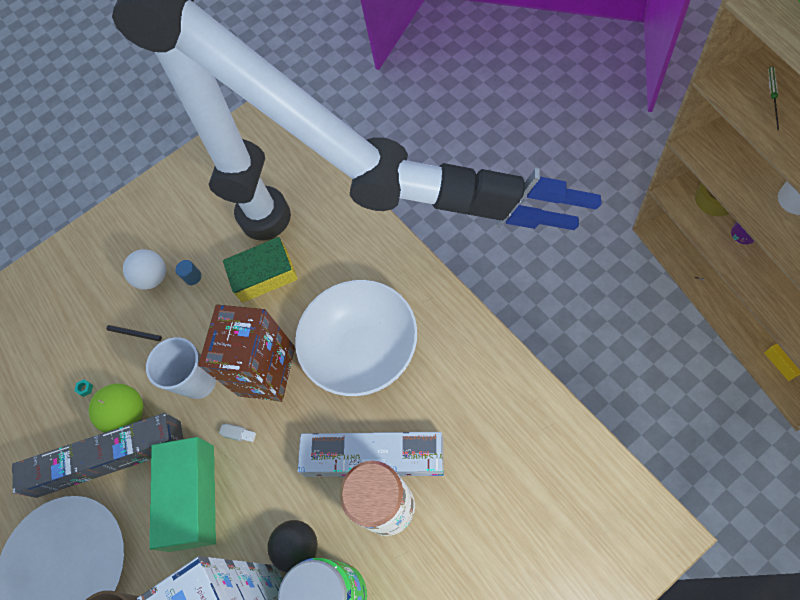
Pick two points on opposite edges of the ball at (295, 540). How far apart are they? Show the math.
True span ≈ 5.3 cm
Edges: (269, 556), (313, 531)
Span in the image = √((313 - 269)² + (556 - 531)²) = 51 px
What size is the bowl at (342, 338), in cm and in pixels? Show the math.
True span ≈ 15.4 cm
Edges: (296, 338), (416, 338)
Span in the image = 416 - 296 = 120 px
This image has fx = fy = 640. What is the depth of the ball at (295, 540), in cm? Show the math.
Depth = focal length · true span / span in the image = 640 · 5.3 / 51 = 66.5 cm
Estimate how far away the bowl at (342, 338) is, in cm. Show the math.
Depth = focal length · true span / span in the image = 640 · 15.4 / 120 = 82.1 cm
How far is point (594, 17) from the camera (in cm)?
225.0
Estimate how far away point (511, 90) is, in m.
2.165
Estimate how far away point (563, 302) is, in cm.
183.1
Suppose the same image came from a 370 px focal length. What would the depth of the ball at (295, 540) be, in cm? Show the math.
Depth = focal length · true span / span in the image = 370 · 5.3 / 51 = 38.5 cm
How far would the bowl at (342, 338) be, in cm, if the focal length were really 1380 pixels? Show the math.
Depth = focal length · true span / span in the image = 1380 · 15.4 / 120 = 177.1 cm
